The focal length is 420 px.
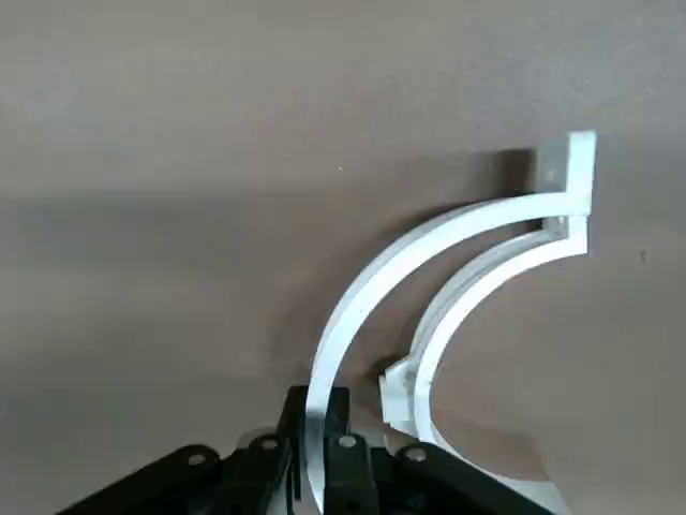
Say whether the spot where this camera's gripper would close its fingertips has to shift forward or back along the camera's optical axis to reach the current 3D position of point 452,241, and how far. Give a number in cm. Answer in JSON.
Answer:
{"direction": "back", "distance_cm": 2.5}

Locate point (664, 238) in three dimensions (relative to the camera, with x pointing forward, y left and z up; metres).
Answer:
(0.159, -0.123, 0.008)

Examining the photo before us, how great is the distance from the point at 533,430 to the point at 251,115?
173 mm

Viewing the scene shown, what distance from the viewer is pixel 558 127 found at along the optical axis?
15.0cm

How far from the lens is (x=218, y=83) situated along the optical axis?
149mm

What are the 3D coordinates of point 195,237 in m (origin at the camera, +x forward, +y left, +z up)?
(0.161, 0.058, 0.008)

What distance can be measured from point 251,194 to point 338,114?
4.4cm

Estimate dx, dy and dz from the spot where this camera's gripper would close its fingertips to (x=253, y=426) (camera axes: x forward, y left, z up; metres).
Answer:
(0.022, 0.031, -0.017)

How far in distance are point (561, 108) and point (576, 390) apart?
114 millimetres

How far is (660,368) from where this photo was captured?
0.171 metres

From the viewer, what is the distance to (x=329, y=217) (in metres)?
0.158

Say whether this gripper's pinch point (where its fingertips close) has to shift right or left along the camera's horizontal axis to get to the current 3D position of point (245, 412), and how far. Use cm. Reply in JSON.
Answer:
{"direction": "left", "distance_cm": 3.4}

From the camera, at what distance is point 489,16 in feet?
0.467

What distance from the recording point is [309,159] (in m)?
0.154

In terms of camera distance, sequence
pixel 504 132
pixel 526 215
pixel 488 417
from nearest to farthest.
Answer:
pixel 526 215, pixel 504 132, pixel 488 417

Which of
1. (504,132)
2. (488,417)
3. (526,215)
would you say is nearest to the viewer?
(526,215)

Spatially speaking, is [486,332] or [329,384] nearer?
[329,384]

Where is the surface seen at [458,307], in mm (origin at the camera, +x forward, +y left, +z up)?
(144, -40, -17)

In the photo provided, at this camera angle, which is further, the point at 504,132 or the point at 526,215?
the point at 504,132

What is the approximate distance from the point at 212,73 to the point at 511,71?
0.107 meters

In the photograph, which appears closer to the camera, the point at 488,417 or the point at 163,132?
the point at 163,132

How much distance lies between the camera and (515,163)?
15.2cm

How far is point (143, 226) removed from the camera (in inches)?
6.31

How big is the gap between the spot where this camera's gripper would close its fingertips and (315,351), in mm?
21

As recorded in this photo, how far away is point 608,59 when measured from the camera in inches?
5.71

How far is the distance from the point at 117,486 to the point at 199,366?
8.1 cm

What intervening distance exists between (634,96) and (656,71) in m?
0.010
